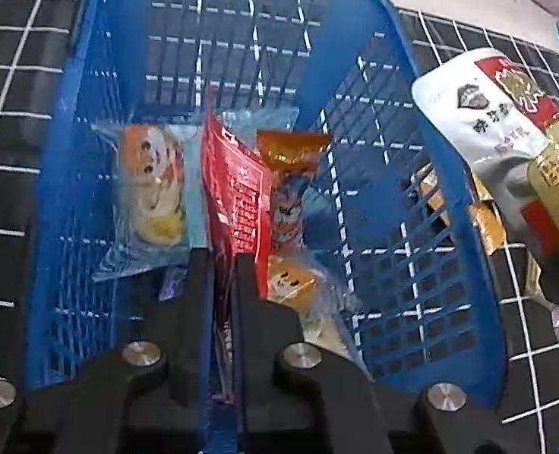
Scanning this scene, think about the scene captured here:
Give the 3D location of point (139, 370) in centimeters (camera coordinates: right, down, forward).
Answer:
(-2.3, 2.6, 7.6)

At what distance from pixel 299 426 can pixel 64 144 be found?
0.437ft

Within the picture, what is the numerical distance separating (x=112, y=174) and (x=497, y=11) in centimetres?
160.6

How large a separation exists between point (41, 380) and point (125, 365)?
7.0 centimetres

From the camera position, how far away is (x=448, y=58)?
45.0 centimetres

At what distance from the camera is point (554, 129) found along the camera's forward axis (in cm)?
14.8

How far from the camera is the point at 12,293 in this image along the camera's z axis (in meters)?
0.240

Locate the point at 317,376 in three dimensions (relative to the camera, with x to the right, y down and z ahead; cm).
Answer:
(0.7, 2.6, 7.9)

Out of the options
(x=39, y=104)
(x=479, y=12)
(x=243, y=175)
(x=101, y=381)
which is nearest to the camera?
(x=101, y=381)

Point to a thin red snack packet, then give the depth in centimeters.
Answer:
[237, 197], 13.7 centimeters

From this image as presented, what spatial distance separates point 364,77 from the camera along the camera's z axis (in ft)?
0.875

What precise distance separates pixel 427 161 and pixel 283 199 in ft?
0.247

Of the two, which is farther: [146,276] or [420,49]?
[420,49]

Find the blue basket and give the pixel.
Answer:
(91, 118)

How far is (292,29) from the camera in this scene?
0.280m

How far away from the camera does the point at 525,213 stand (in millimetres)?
146

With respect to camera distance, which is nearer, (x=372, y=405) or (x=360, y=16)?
(x=372, y=405)

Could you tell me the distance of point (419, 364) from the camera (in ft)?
0.700

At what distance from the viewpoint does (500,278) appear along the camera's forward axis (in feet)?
1.124
